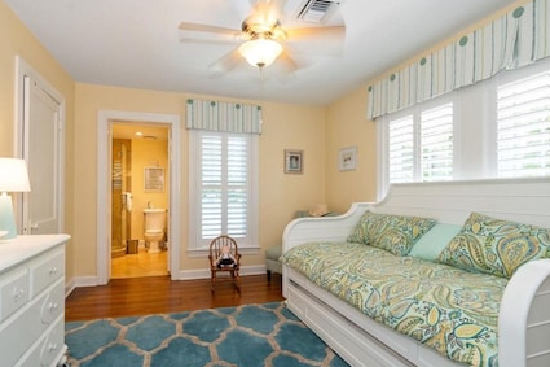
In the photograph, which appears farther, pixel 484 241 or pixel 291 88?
pixel 291 88

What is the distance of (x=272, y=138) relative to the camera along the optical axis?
421 centimetres

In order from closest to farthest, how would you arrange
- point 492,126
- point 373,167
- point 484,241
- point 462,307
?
point 462,307
point 484,241
point 492,126
point 373,167

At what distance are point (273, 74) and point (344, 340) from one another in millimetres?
2640

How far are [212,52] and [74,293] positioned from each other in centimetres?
306

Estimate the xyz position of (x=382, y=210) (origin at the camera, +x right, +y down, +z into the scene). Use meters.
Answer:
(1.13, 0.31, 3.20)

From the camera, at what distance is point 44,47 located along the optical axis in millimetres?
2438

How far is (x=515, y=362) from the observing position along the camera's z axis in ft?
3.57

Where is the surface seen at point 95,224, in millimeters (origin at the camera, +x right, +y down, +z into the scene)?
(-2309, 533, 3327)

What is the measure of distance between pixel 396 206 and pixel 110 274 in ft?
12.1

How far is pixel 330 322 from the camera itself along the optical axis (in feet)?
6.95

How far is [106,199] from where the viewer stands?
3381 millimetres

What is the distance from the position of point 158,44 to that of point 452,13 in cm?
239

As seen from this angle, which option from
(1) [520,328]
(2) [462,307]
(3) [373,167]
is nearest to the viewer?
(1) [520,328]

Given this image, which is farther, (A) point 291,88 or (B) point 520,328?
(A) point 291,88

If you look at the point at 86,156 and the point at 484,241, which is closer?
the point at 484,241

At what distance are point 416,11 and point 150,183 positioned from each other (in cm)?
527

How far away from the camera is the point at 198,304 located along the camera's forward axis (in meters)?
2.84

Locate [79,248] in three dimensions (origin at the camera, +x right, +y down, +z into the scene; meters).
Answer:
(-2.47, 0.82, 3.25)

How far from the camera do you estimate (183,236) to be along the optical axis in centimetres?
371

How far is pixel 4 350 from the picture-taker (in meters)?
1.07

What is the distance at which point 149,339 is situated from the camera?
82.6 inches

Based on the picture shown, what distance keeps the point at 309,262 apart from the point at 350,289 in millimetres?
599
